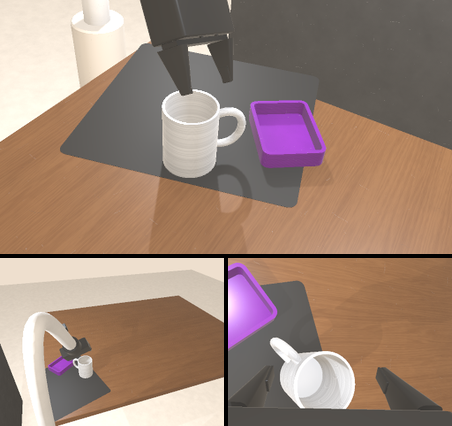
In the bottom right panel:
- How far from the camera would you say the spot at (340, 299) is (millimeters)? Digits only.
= 282
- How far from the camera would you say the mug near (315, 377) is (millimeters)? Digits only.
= 243
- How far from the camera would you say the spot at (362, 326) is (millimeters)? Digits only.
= 300
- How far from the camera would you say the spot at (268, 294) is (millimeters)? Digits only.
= 222
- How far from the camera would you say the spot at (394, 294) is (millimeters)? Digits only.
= 344
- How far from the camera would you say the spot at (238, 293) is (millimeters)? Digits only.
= 200
